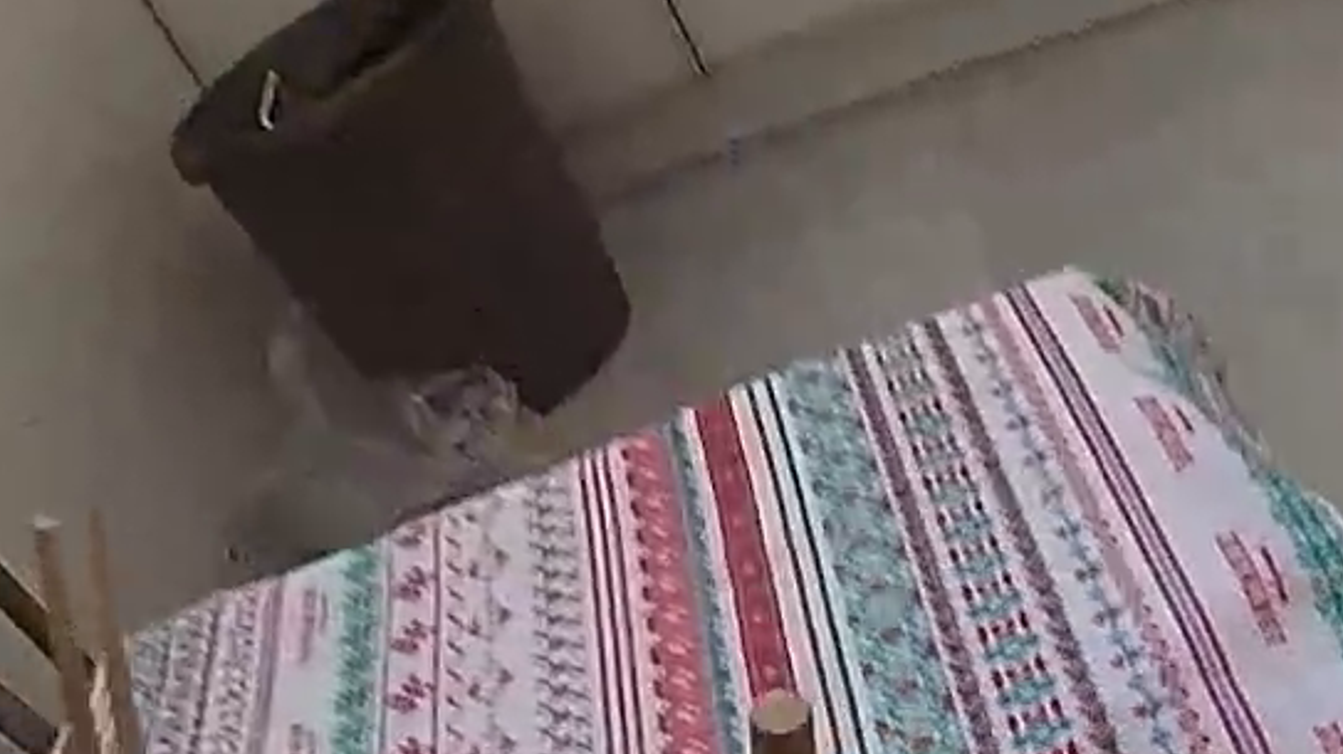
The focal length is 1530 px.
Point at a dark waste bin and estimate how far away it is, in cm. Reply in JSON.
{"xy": [379, 154], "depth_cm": 94.2}
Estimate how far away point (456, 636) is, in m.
0.521
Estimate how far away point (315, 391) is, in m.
1.078
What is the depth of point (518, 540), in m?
0.547
